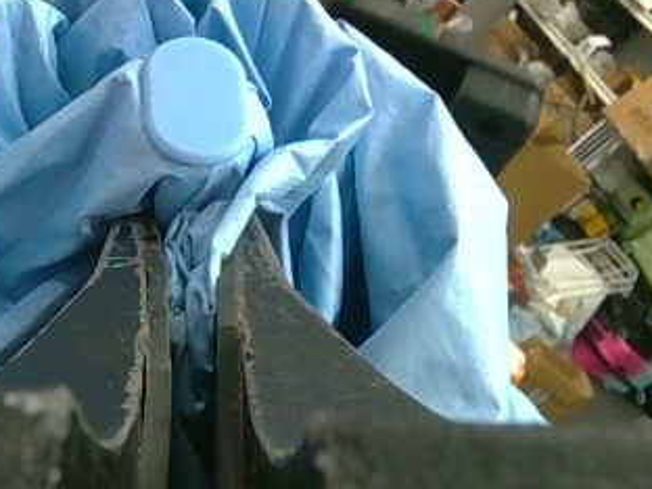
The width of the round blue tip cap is 14 mm.
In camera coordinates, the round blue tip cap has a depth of 124 mm.
